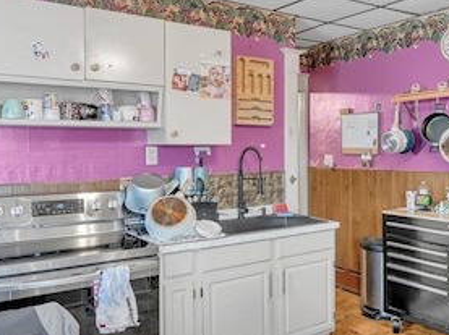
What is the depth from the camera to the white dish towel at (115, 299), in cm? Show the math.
Edges: (111, 266), (118, 332)
True span across the line of sight ≈ 33.2 cm
Apparent span = √((118 − 111)² + (332 − 266)²) = 66 px
Focal length ≈ 490 px
Distance = focal length × true span / apparent span = 490 × 33.2 / 66 = 246.5 cm
